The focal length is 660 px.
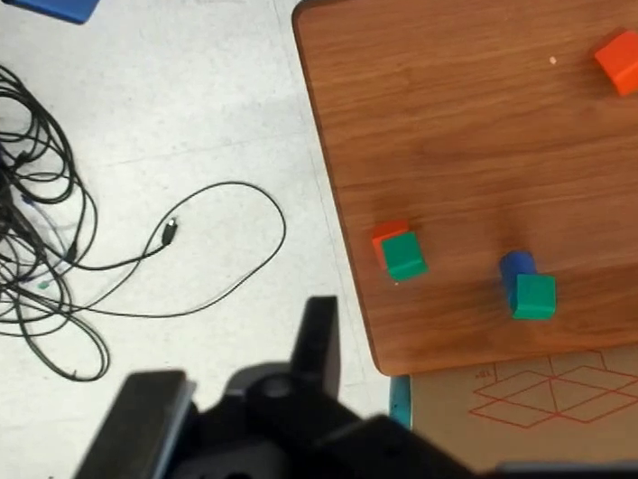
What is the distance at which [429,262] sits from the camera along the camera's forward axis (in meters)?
0.59

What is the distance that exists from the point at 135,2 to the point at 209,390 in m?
0.90

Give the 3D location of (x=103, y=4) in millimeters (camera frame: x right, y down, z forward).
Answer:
(-401, -443, 1325)

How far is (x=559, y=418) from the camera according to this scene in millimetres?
574

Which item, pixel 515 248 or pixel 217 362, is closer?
pixel 515 248

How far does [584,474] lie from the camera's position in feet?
0.30

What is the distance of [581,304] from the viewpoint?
58.1 cm

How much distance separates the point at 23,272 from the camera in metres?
1.59

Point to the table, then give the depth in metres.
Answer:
(462,144), 0.538 metres

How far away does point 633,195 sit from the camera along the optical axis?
1.740 ft

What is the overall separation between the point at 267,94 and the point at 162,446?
128.7 cm

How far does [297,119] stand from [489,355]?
0.84 m

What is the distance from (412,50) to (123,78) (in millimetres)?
994

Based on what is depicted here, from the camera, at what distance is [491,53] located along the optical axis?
50.4cm

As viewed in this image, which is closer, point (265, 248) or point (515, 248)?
point (515, 248)

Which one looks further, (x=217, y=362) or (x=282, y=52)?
(x=217, y=362)

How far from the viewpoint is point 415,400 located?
63.7 centimetres

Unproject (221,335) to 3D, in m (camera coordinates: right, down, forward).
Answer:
(-0.225, 0.227, 1.608)
